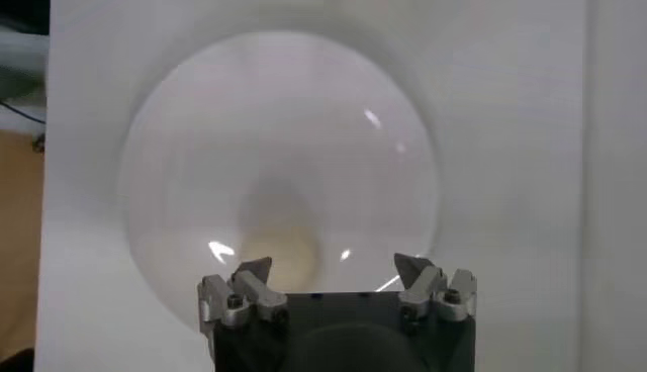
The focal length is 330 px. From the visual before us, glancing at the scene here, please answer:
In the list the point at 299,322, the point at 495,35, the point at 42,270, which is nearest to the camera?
the point at 299,322

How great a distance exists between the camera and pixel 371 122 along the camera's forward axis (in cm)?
36.0

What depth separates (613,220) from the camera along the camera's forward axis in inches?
14.58

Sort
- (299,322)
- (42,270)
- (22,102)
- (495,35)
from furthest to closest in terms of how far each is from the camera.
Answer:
(22,102) > (495,35) > (42,270) > (299,322)

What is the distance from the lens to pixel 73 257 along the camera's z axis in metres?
0.328

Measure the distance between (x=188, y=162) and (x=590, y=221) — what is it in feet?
1.529

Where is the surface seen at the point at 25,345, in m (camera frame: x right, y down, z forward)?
(-0.935, 0.477, 1.030)

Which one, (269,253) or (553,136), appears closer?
(269,253)

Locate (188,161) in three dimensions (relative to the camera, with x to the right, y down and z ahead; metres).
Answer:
(-0.139, -0.031, 0.335)

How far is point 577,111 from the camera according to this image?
402 millimetres

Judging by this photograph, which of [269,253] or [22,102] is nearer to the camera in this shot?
[269,253]

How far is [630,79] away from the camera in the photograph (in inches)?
14.16

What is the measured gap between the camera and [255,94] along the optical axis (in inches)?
13.44

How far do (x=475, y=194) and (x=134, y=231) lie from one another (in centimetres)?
36.5

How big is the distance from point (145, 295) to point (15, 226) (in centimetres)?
103.6

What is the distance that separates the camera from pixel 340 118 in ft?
1.173

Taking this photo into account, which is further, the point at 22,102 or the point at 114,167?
the point at 22,102

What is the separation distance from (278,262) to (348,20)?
0.898ft

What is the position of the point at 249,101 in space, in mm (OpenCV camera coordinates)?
(-79, -93, 342)

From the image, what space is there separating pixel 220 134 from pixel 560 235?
41.0 centimetres

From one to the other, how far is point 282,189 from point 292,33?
0.156 metres

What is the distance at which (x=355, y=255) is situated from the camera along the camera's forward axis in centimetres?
36.3

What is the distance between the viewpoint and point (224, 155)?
34.3 centimetres
